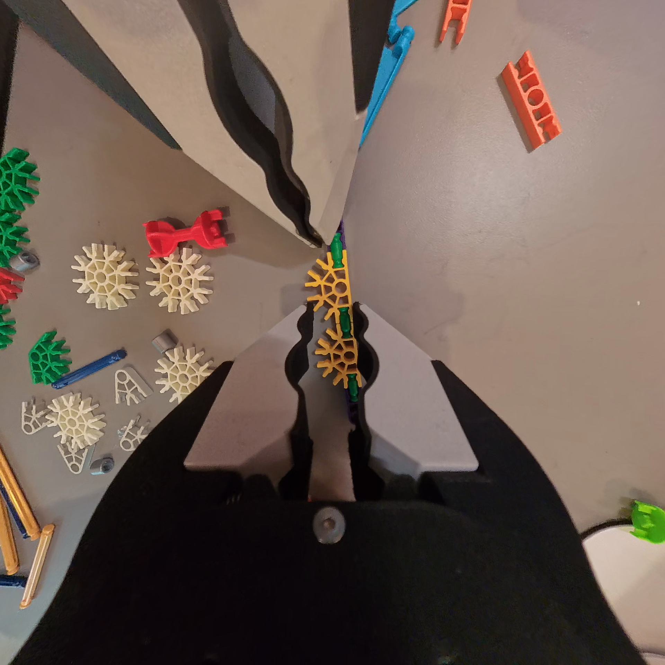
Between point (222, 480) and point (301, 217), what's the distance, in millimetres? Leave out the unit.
99
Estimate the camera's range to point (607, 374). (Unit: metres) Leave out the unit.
0.148
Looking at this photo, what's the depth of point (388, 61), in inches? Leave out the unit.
5.2
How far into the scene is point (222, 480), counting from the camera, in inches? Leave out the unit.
2.4
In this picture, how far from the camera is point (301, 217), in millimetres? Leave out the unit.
117
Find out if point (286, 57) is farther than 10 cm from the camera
No.
